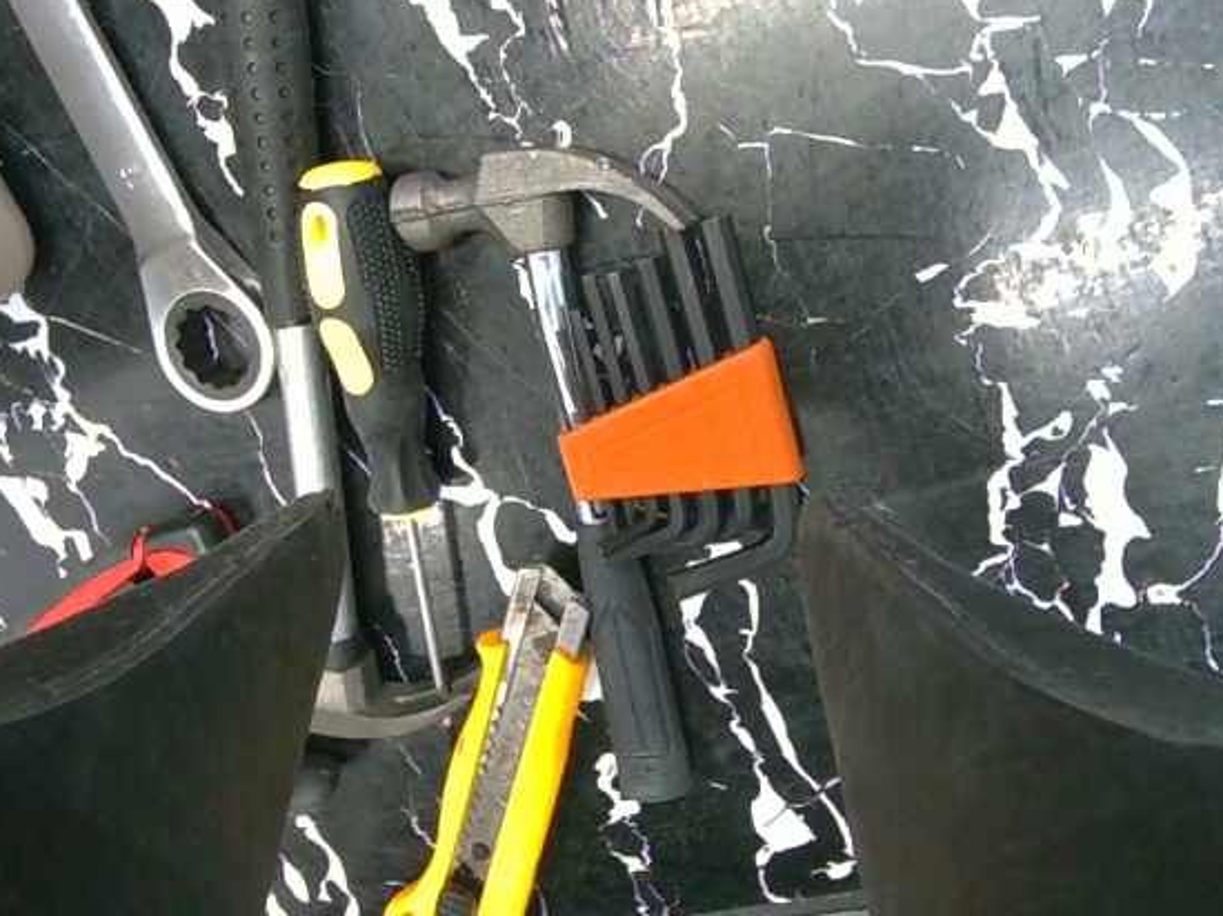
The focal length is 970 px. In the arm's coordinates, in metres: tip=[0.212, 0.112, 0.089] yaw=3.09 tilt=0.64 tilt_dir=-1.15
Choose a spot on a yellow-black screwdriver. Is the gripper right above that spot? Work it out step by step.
Yellow-black screwdriver: pixel (370, 305)
Going straight down, the gripper lands at: (660, 394)
Error right in the picture: about -0.063 m
Error up in the picture: about 0.017 m
Picture right, in the arm's axes = (cos(yaw), sin(yaw)) = (cos(3.09), sin(3.09)) = (-0.999, 0.052)
Picture up, in the arm's axes = (-sin(yaw), cos(yaw)) = (-0.052, -0.999)
Move = error right * picture right + error up * picture up = -0.063 * (-0.999, 0.052) + 0.017 * (-0.052, -0.999) = (0.062, -0.020) m
Goal = tip + move = (0.212, 0.112) + (0.062, -0.020) = (0.274, 0.092) m
Distance to move = sqrt(0.062^2 + (-0.020)^2) = 0.065 m
Lined up (within 0.02 m)? 0.065 >= 0.02, so no
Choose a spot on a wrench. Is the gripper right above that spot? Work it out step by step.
Wrench: pixel (136, 205)
Going straight down, the gripper lands at: (660, 394)
Error right in the picture: about -0.135 m
Error up in the picture: about 0.034 m
Picture right, in the arm's axes = (cos(yaw), sin(yaw)) = (cos(3.09), sin(3.09)) = (-0.999, 0.052)
Picture up, in the arm's axes = (-sin(yaw), cos(yaw)) = (-0.052, -0.999)
Move = error right * picture right + error up * picture up = -0.135 * (-0.999, 0.052) + 0.034 * (-0.052, -0.999) = (0.133, -0.041) m
Goal = tip + move = (0.212, 0.112) + (0.133, -0.041) = (0.345, 0.071) m
Distance to move = sqrt(0.133^2 + (-0.041)^2) = 0.139 m
Lined up (within 0.02 m)? 0.139 >= 0.02, so no
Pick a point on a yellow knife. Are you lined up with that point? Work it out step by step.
Yellow knife: pixel (514, 761)
Going straight down, the gripper lands at: (660, 394)
Error right in the picture: about -0.037 m
Error up in the picture: about -0.107 m
Picture right, in the arm's axes = (cos(yaw), sin(yaw)) = (cos(3.09), sin(3.09)) = (-0.999, 0.052)
Picture up, in the arm's axes = (-sin(yaw), cos(yaw)) = (-0.052, -0.999)
Move = error right * picture right + error up * picture up = -0.037 * (-0.999, 0.052) + (-0.107) * (-0.052, -0.999) = (0.043, 0.105) m
Goal = tip + move = (0.212, 0.112) + (0.043, 0.105) = (0.255, 0.217) m
Distance to move = sqrt(0.043^2 + 0.105^2) = 0.113 m
Lined up (within 0.02 m)? 0.113 >= 0.02, so no
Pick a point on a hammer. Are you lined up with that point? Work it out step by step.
Hammer: pixel (525, 205)
Going straight down, the gripper lands at: (660, 394)
Error right in the picture: about -0.029 m
Error up in the picture: about 0.039 m
Picture right, in the arm's axes = (cos(yaw), sin(yaw)) = (cos(3.09), sin(3.09)) = (-0.999, 0.052)
Picture up, in the arm's axes = (-sin(yaw), cos(yaw)) = (-0.052, -0.999)
Move = error right * picture right + error up * picture up = -0.029 * (-0.999, 0.052) + 0.039 * (-0.052, -0.999) = (0.027, -0.040) m
Goal = tip + move = (0.212, 0.112) + (0.027, -0.040) = (0.239, 0.072) m
Distance to move = sqrt(0.027^2 + (-0.040)^2) = 0.048 m
Lined up (within 0.02 m)? 0.048 >= 0.02, so no
